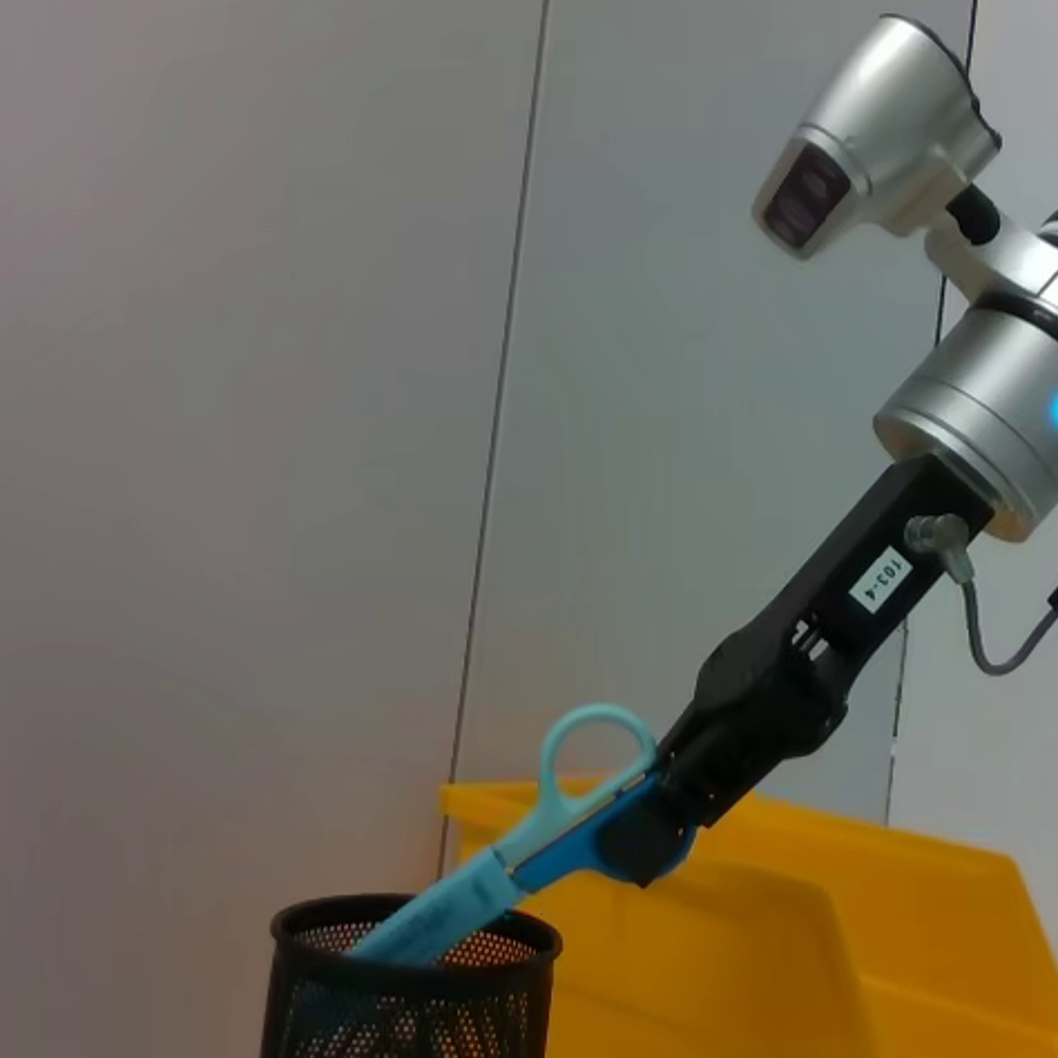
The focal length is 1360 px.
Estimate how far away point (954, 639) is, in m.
0.894
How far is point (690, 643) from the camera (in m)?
0.715
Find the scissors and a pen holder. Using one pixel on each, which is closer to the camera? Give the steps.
Scissors: pixel (552, 847), depth ≈ 38.9 cm
Pen holder: pixel (476, 1003), depth ≈ 34.8 cm
Comparison: 34.8 < 38.9
Closer to the camera: pen holder
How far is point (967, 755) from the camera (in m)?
0.879
